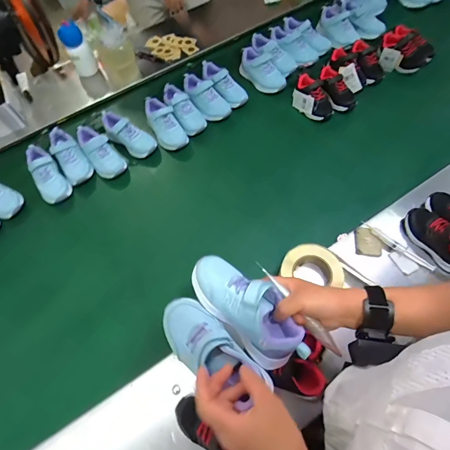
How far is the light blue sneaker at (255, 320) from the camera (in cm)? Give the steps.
Edges: (200, 258), (291, 355)
Actual size across the line of sight ≈ 18.3 cm
Size in the image = √((291 - 200)² + (355 - 258)²) = 133 px
Focal length ≈ 310 px
Distance = focal length × actual size / size in the image = 310 × 18.3 / 133 = 42.7 cm
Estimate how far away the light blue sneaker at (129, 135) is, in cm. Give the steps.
Edges: (101, 113), (153, 151)
Actual size across the line of sight ≈ 18.7 cm
Size in the image = √((153 - 101)² + (151 - 113)²) = 64 px
Distance = focal length × actual size / size in the image = 310 × 18.7 / 64 = 90.6 cm
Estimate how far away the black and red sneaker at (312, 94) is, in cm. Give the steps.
Edges: (307, 73), (307, 118)
Actual size across the line of sight ≈ 13.1 cm
Size in the image = 118 - 73 = 45 px
Distance = focal length × actual size / size in the image = 310 × 13.1 / 45 = 90.2 cm
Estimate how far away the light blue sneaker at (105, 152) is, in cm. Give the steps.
Edges: (78, 126), (118, 175)
Actual size across the line of sight ≈ 17.9 cm
Size in the image = √((118 - 78)² + (175 - 126)²) = 63 px
Distance = focal length × actual size / size in the image = 310 × 17.9 / 63 = 88.1 cm
